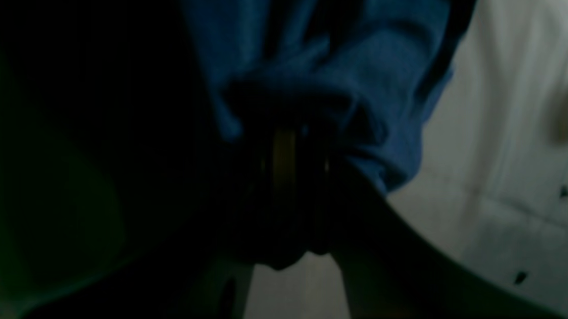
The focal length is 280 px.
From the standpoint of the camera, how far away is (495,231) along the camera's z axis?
0.932 ft

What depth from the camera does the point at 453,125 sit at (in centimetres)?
23.4

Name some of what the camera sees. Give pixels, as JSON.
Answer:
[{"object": "t-shirt", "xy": [379, 53]}]

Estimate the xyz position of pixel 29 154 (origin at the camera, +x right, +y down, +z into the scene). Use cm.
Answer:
(-12.0, -0.3, 13.7)

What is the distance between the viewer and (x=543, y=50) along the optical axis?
0.881 feet

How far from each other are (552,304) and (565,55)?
339mm

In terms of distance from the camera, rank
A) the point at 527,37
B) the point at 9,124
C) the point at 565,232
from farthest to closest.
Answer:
the point at 565,232 > the point at 527,37 > the point at 9,124

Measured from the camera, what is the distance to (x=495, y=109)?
0.25 metres

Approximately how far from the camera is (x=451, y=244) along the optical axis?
0.26 m

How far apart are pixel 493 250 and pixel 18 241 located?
1.279 feet

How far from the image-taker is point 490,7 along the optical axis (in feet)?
0.75

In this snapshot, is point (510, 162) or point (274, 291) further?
point (510, 162)

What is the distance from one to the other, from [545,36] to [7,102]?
1.385 feet

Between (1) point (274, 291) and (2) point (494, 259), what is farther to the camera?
(2) point (494, 259)

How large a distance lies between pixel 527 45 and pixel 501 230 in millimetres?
190

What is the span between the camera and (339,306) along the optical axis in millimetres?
213

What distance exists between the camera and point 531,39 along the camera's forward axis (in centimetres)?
25.8

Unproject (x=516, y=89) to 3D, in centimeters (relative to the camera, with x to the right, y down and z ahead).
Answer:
(22.7, -6.9, 26.0)
